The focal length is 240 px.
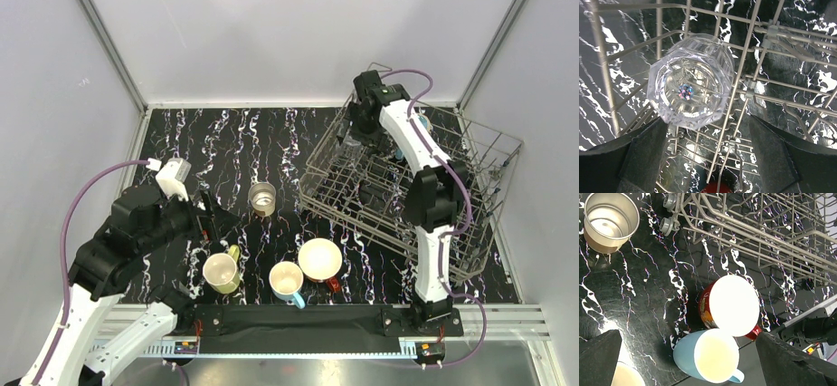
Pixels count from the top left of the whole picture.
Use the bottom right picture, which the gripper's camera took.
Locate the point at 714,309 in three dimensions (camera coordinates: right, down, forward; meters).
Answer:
(0.010, 0.033, 0.404)

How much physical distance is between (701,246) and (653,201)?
13.3 centimetres

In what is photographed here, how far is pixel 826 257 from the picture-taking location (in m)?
0.712

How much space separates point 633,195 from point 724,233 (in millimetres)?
209

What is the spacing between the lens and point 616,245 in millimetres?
368

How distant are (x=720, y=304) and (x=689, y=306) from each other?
80 mm

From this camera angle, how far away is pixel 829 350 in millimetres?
679

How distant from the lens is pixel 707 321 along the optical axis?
0.418 meters

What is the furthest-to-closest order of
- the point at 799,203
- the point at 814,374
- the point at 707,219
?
1. the point at 799,203
2. the point at 707,219
3. the point at 814,374

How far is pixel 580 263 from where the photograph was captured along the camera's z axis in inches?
14.97

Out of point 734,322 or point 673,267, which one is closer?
point 734,322

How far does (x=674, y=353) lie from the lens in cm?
42.6

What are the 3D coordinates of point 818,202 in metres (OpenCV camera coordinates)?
(0.329, -0.260, 0.752)

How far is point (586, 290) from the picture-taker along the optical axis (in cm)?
37.7

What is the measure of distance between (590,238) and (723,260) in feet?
0.924

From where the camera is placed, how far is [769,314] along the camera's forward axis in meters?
0.586

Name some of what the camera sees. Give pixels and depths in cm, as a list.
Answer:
- rack (765,217): 64.5 cm
- steel cup (611,220): 39.8 cm

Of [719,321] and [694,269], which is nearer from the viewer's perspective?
[719,321]
